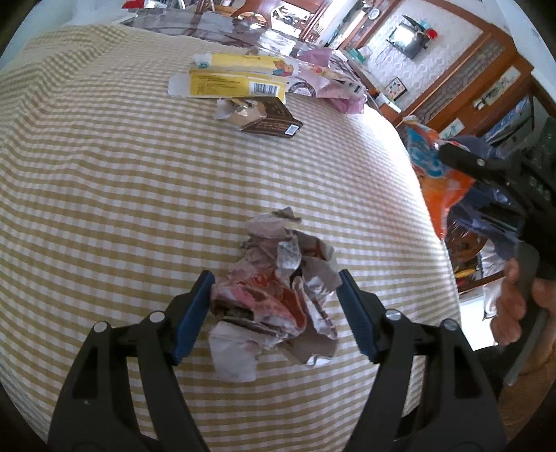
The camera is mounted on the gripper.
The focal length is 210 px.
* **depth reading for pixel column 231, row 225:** 15 centimeters
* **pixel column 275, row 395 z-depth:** 10 centimeters
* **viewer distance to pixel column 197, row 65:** 15 centimeters
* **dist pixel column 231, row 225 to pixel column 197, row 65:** 15 centimeters
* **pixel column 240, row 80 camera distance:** 20 centimeters
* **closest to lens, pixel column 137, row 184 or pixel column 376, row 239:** pixel column 137, row 184
